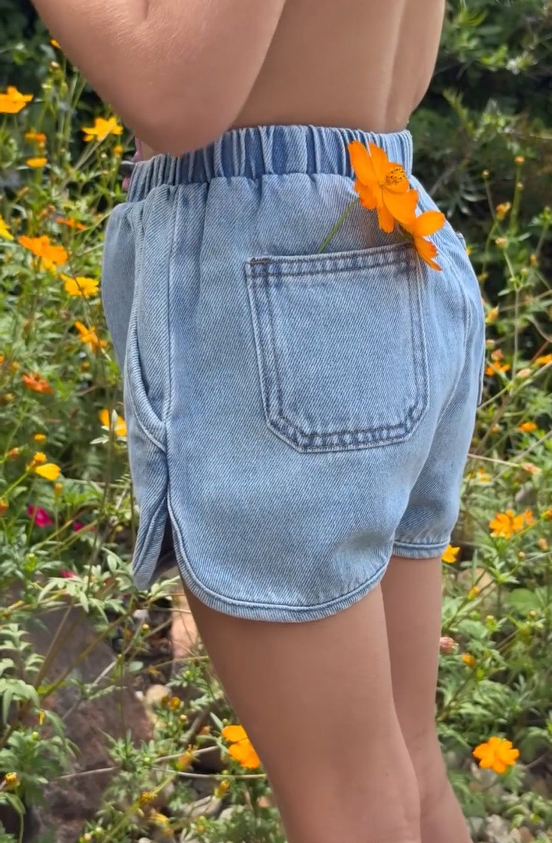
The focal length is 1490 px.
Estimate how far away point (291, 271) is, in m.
0.85
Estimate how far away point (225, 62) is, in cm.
79.5
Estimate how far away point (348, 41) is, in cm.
86.7
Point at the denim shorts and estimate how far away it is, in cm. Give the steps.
Position in the image: (286, 374)
Opposite edges: (253, 128), (320, 617)
Size in the image = sqrt((320 - 253)**2 + (617 - 128)**2) = 494 px
True size ~ 28.5 cm
Distance from the camera = focal length * true size / size in the image = 1490 * 28.5 / 494 = 86.0 cm
